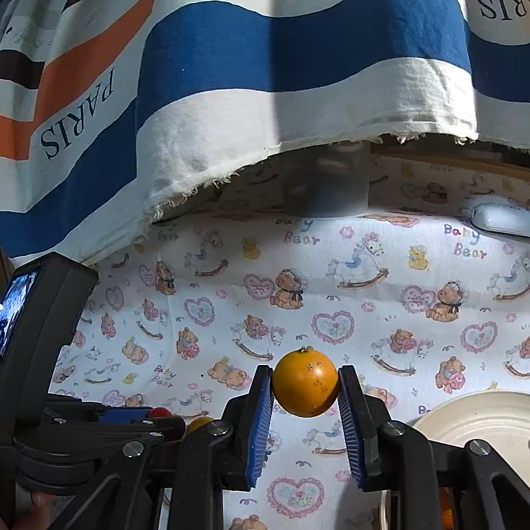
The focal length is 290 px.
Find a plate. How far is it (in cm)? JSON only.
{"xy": [508, 419], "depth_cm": 17.2}
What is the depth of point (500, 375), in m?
0.218
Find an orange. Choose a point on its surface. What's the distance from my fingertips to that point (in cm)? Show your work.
Where the fingertips would meet: at (307, 378), depth ~ 12.9 cm
Orange: at (304, 381), depth ~ 10.5 cm
Forward = object depth - fingertip depth = 10.5 - 12.9 = -2.4 cm
Right of the fingertips ~ -0.2 cm
Down from the fingertips ~ -0.6 cm
Total distance = sqrt(forward**2 + right**2 + down**2) = sqrt((-2.4)**2 + (-0.2)**2 + (-0.6)**2) = 2.5 cm
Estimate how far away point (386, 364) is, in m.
0.243
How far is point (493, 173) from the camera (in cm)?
26.9
